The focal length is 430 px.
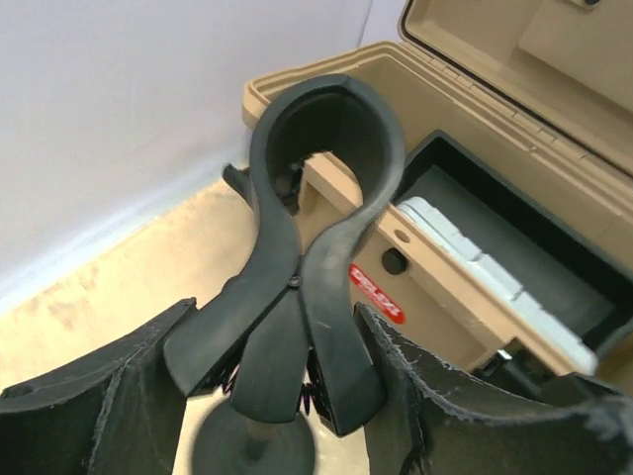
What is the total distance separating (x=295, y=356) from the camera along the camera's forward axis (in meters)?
0.10

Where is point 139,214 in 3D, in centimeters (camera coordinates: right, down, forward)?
(-21.5, -2.8, 50.6)

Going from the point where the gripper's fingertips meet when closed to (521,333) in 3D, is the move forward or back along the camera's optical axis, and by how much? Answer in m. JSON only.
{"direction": "forward", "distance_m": 0.143}

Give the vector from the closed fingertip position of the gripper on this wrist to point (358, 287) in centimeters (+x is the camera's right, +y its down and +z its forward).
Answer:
(5.6, 2.5, 28.5)

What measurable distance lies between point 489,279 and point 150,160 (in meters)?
0.38

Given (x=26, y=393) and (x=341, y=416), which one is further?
(x=341, y=416)

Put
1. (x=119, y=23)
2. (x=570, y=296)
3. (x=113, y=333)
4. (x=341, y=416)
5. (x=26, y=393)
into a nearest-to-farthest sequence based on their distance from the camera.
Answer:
(x=26, y=393)
(x=341, y=416)
(x=119, y=23)
(x=113, y=333)
(x=570, y=296)

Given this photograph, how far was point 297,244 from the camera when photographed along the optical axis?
0.11 metres

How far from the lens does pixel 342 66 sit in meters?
0.48

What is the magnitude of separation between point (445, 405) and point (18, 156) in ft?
1.33

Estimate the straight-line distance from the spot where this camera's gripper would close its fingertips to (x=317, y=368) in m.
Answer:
0.05

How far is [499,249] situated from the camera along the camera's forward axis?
48.8cm

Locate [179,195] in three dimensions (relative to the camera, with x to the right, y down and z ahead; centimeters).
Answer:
(-17.6, -5.4, 53.7)

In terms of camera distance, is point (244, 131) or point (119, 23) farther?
point (244, 131)

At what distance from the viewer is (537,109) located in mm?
457

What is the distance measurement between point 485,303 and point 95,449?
280 mm

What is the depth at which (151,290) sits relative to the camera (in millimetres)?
445

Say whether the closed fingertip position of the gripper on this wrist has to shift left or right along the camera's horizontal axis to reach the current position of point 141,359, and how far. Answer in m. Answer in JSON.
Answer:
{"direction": "left", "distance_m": 0.024}

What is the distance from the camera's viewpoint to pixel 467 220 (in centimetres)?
50.6

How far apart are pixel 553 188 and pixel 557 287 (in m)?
0.11

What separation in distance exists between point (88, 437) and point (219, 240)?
44.5 centimetres

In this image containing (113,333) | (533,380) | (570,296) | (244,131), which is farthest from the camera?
(244,131)

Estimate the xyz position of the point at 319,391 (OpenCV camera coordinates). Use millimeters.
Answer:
(1, 38, 105)

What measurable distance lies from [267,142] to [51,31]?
0.975ft

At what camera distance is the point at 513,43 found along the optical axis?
0.47m

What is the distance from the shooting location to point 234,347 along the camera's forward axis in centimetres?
10.3

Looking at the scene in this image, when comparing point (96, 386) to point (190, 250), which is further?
point (190, 250)
